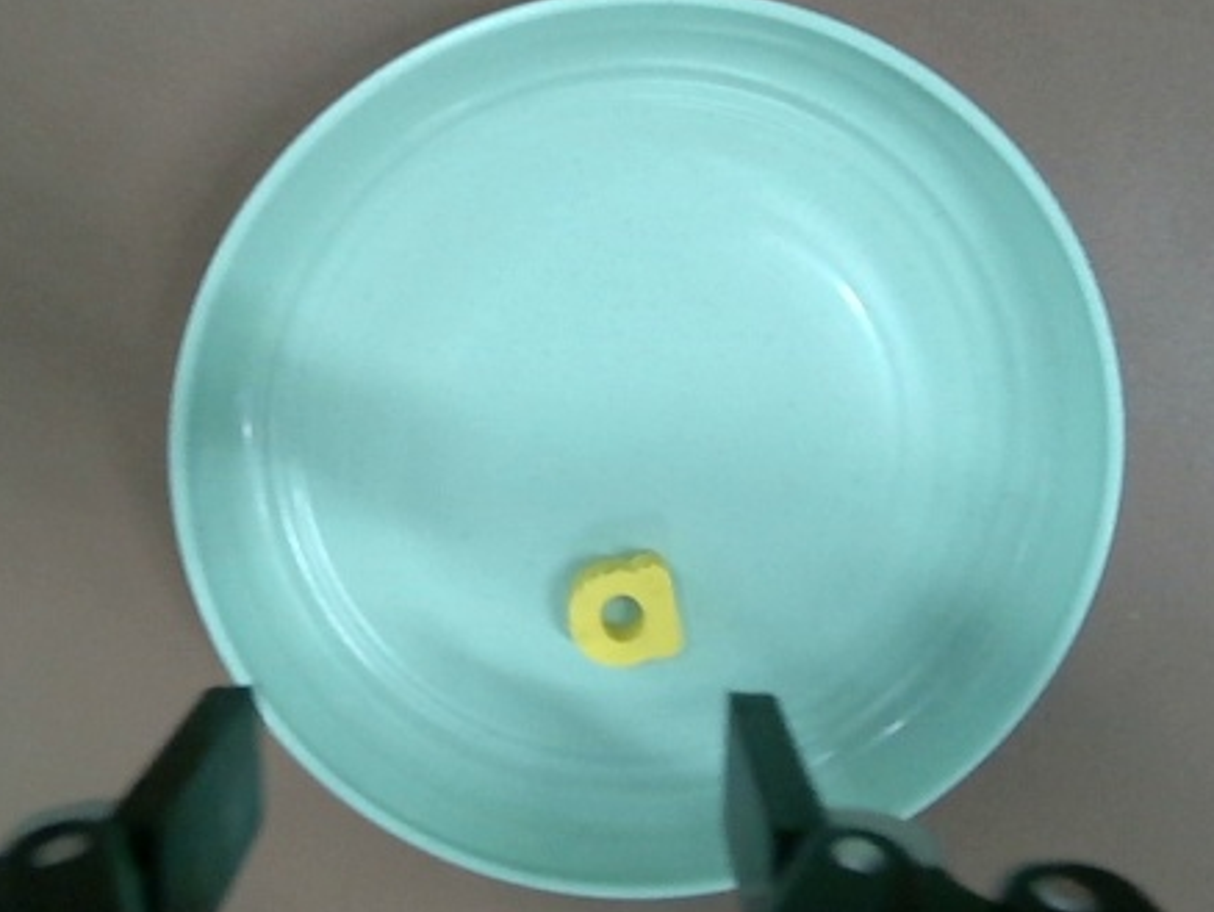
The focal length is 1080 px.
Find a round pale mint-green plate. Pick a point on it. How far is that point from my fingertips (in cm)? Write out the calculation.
Where the fingertips would meet: pixel (499, 741), depth ≈ 16.4 cm
Round pale mint-green plate: pixel (677, 275), depth ≈ 23.4 cm
Forward = object depth − fingertip depth = 23.4 − 16.4 = 7.0 cm
Right of the fingertips ≈ 3.4 cm
Down from the fingertips ≈ -7.6 cm
Distance = √(forward² + right² + down²) = √(7.0² + 3.4² + (-7.6)²) = 10.9 cm
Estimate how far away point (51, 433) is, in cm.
24.6
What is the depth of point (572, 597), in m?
0.25
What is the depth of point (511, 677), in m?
0.25
